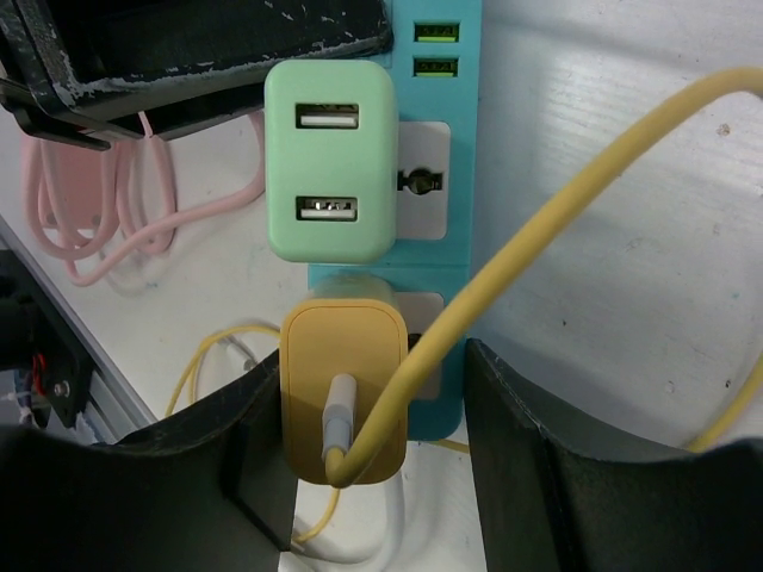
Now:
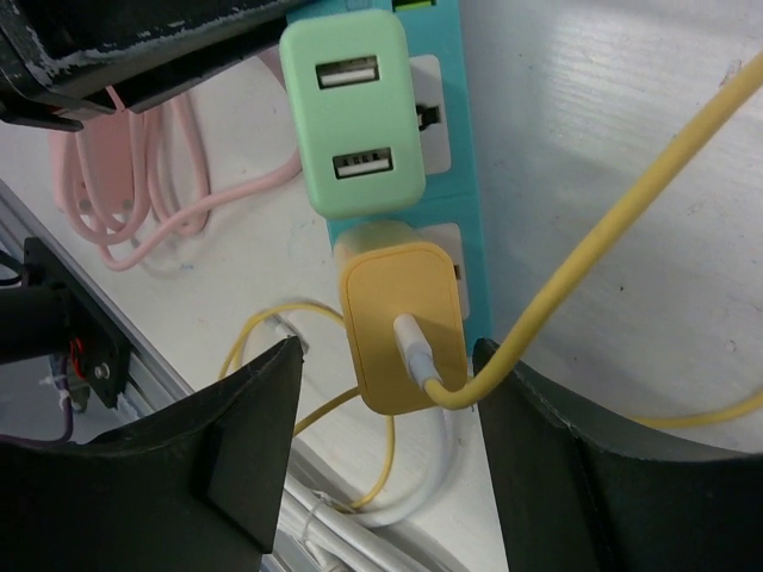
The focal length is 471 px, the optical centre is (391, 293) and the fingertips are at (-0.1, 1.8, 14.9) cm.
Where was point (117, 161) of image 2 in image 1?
[86, 177]
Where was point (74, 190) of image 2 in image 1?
[39, 204]
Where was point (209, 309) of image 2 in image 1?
[168, 328]
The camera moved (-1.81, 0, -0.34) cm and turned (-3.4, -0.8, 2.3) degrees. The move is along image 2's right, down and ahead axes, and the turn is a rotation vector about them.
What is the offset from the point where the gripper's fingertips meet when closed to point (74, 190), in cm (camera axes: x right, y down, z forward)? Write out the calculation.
Match in image 1: (39, 204)
Lens distortion: small
Corrected for the turn = (39, 204) rotated by (3.4, 0.8, -2.3) degrees = (41, 190)
Disparity in x = 41 - 74 = -33 px
Pixels from centre = 41 - 391 = -350 px
Depth = (focal length * move right - pixels from centre * move ahead) / disparity = (471 * (-1.81) - (-350) * (-0.34)) / (-33) = (-852.51 - 119) / (-33) = -971.51 / (-33) = 29.4 cm
Right of the camera ~ -20.1 cm
Down from the camera ~ -6.6 cm
Offset = (right, down, depth) - fingertips = (-20.1, -6.6, 29.4) - (-0.1, 1.8, 14.9) = (-20.0, -8.4, 14.5) cm
Would the fingertips close on that exact spot? no
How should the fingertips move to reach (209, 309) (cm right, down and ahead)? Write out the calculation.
Match in image 1: (168, 328)
Lens distortion: small
Corrected for the turn = (168, 328) rotated by (3.4, 0.8, -2.3) degrees = (178, 309)
Disparity in x = 178 - 209 = -31 px
Pixels from centre = 178 - 391 = -213 px
Depth = (focal length * move right - pixels from centre * move ahead) / disparity = (471 * (-1.81) - (-213) * (-0.34)) / (-31) = (-852.51 - 72.42) / (-31) = -924.93 / (-31) = 29.8 cm
Right of the camera = (x - centre x) * depth / focal length = (209 - 391) * 29.8 / 471 = -11.5 cm
Down from the camera = (y - centre y) * depth / focal length = (309 - 293) * 29.8 / 471 = 1.0 cm
Offset = (right, down, depth) - fingertips = (-11.5, 1.0, 29.8) - (-0.1, 1.8, 14.9) = (-11.4, -0.8, 14.9) cm
Would the fingertips close on that exact spot? no
